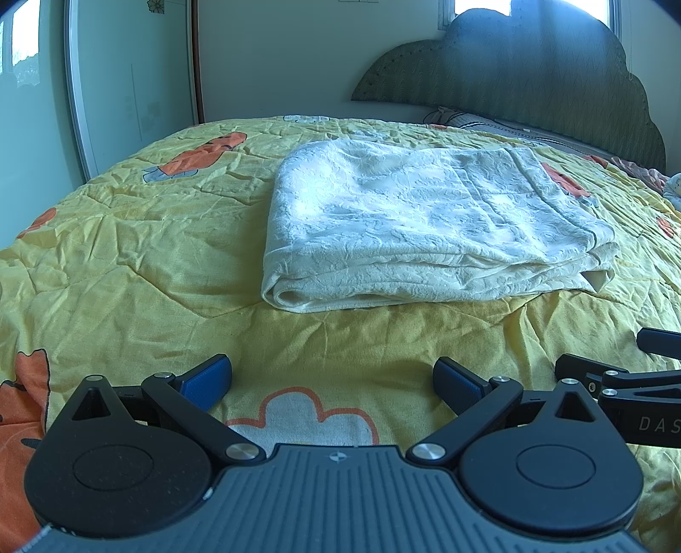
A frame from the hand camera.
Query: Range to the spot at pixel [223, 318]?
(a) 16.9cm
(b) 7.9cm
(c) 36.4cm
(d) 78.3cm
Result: a
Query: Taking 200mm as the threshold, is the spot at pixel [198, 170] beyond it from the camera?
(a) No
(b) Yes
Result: b
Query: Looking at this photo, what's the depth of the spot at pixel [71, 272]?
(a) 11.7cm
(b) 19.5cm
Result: b
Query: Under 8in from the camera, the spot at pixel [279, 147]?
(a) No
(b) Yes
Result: a
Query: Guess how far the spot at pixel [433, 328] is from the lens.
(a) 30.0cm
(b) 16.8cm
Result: b
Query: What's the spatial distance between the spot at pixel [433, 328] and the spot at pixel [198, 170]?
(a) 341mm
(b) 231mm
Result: a
